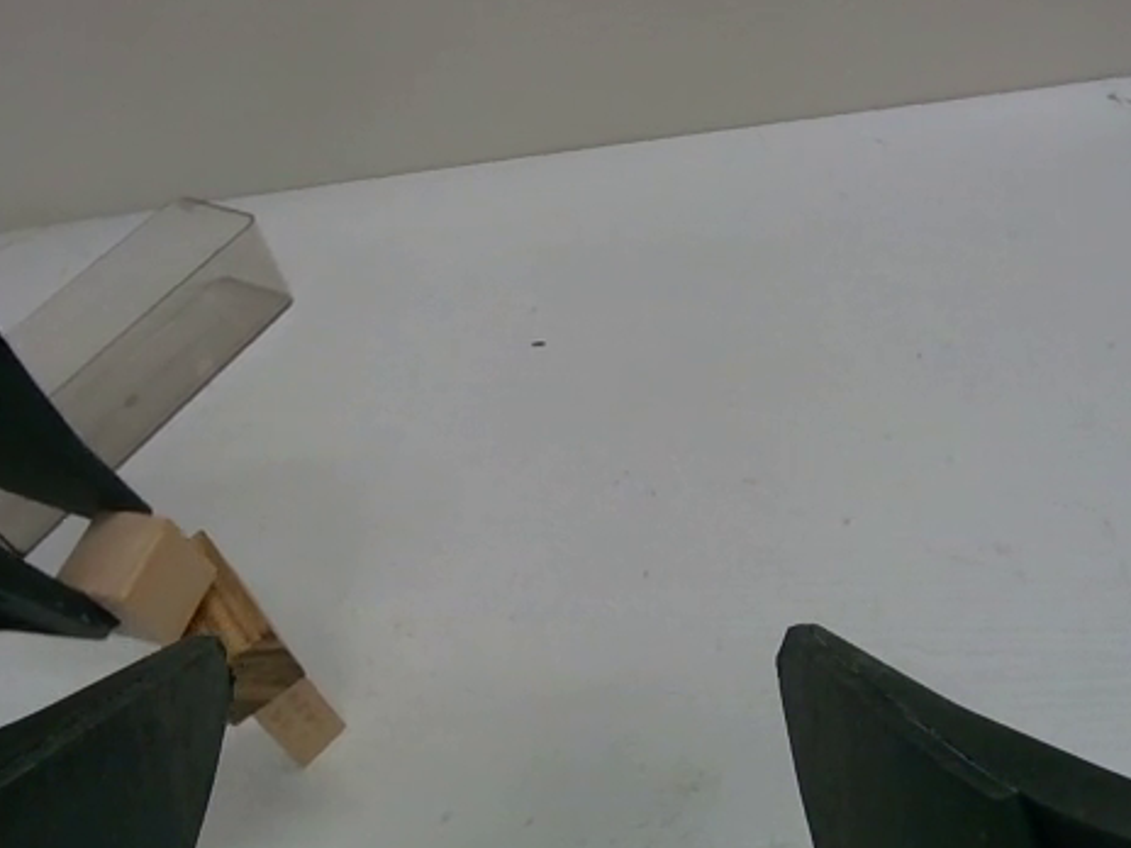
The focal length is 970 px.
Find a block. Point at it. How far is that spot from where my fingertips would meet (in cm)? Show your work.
Where the fingertips would meet: at (502, 650), depth ~ 14.9 cm
Block: at (132, 561), depth ~ 28.5 cm
Ahead = object depth - fingertip depth = 28.5 - 14.9 = 13.6 cm
Right of the fingertips ~ -11.4 cm
Down from the fingertips ~ -0.9 cm
Distance = sqrt(ahead**2 + right**2 + down**2) = sqrt(13.6**2 + (-11.4)**2 + (-0.9)**2) = 17.8 cm
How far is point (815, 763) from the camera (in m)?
0.131
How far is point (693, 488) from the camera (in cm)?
43.6
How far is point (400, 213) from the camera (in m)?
0.636
